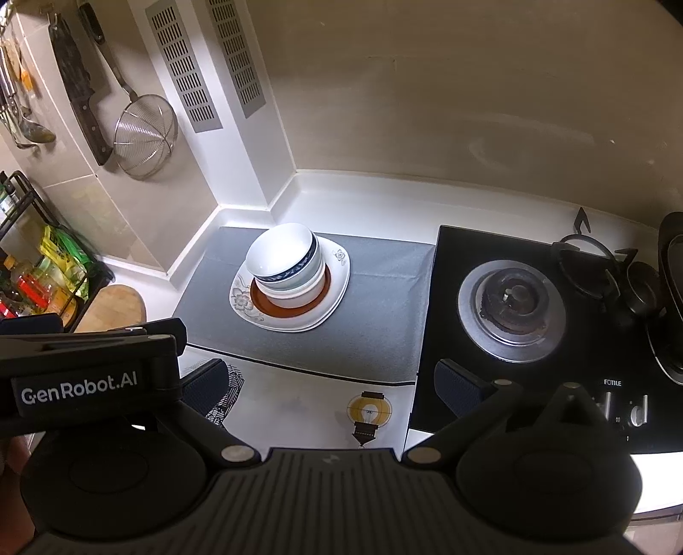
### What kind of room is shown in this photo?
A kitchen

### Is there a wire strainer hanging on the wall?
Yes, a wire strainer hangs on the wall at the upper left.

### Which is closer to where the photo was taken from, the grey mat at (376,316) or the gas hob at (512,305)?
The gas hob is nearer.

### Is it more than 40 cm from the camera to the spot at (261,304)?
yes

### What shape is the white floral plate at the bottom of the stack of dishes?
The plate is oval.

